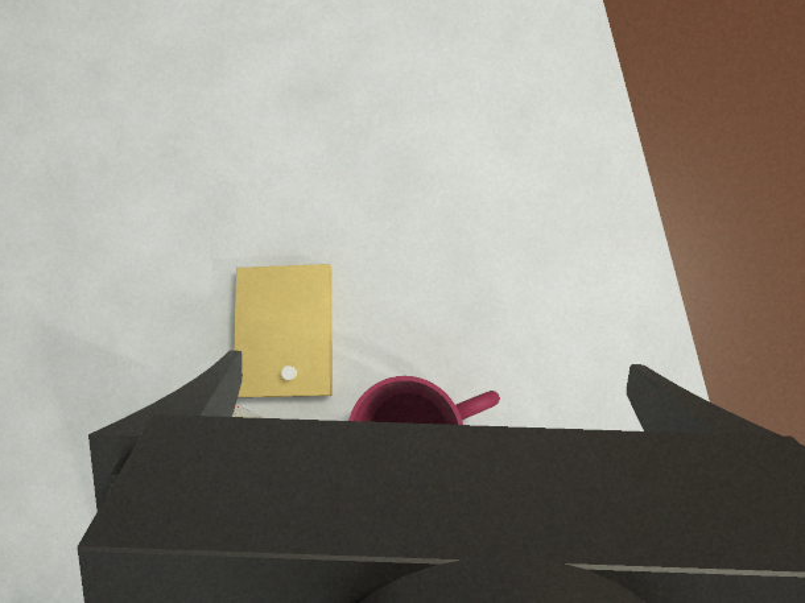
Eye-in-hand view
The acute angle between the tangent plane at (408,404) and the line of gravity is 90 degrees.
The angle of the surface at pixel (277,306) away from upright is 90 degrees.
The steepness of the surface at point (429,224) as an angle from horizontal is 0 degrees.
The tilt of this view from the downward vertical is 9 degrees.
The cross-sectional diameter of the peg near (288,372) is 0.010 m.
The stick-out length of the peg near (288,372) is 0.007 m.
